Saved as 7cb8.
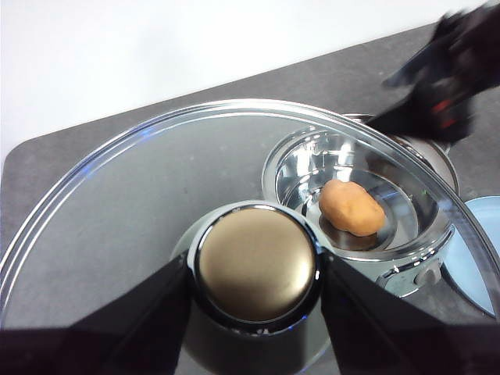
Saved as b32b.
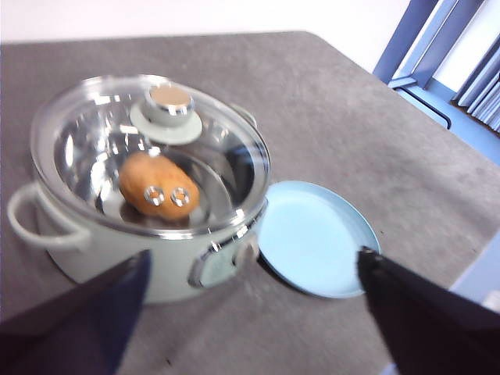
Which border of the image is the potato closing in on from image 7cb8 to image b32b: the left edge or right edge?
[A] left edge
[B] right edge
A
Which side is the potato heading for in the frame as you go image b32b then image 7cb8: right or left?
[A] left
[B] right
B
